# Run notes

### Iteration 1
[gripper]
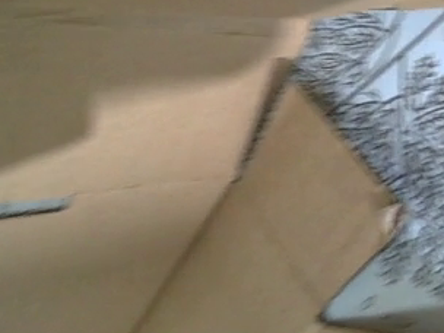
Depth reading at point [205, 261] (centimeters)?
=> 19.4 centimeters
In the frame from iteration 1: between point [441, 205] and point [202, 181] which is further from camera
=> point [202, 181]
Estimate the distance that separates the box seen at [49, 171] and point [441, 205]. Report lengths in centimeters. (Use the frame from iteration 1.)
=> 9.0 centimeters

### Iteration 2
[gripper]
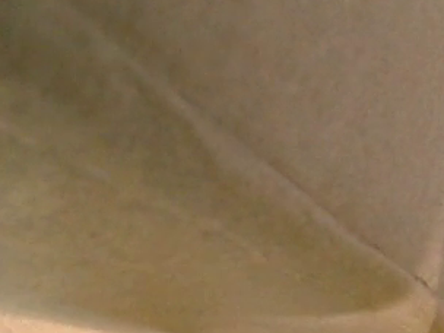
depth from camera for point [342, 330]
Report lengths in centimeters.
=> 9.1 centimeters
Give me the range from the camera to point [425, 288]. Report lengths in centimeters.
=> 8.4 centimeters
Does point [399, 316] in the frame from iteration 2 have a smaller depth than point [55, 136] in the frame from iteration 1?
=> yes

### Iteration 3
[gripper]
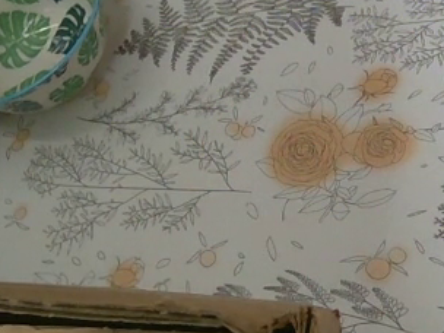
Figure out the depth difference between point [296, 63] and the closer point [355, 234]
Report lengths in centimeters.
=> 6.1 centimeters

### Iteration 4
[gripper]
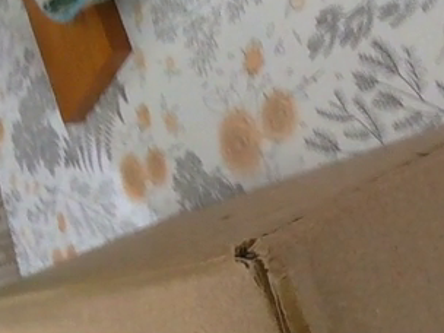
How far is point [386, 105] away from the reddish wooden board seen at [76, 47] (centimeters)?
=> 30.1 centimeters
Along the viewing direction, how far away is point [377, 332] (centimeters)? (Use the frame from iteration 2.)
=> 9.0 centimeters

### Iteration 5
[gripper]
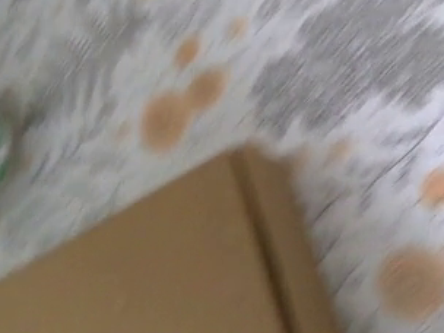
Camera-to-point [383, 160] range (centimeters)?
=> 32.8 centimeters
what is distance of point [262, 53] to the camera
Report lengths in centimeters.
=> 39.7 centimeters
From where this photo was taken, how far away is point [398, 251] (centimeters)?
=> 31.1 centimeters
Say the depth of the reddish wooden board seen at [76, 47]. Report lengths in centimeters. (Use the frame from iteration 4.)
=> 48.1 centimeters
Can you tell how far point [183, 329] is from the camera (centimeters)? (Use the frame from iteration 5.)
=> 31.2 centimeters
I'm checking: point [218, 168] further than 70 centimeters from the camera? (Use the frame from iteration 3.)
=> no
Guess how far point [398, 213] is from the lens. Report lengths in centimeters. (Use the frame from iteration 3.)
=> 27.4 centimeters
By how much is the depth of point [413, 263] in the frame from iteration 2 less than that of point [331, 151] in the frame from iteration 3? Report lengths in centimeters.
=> 22.4 centimeters
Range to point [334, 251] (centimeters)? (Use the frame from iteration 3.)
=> 27.9 centimeters
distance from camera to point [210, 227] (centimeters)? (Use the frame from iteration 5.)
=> 31.6 centimeters
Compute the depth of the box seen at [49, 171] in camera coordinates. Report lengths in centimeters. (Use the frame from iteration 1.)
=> 13.5 centimeters
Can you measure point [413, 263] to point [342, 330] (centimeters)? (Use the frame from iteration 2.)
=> 1.8 centimeters
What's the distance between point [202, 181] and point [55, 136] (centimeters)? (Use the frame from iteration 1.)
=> 5.3 centimeters
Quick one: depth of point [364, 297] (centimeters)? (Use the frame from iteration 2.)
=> 8.0 centimeters
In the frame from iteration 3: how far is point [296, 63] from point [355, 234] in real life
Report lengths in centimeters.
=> 11.5 centimeters
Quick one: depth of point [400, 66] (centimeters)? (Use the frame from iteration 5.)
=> 33.4 centimeters
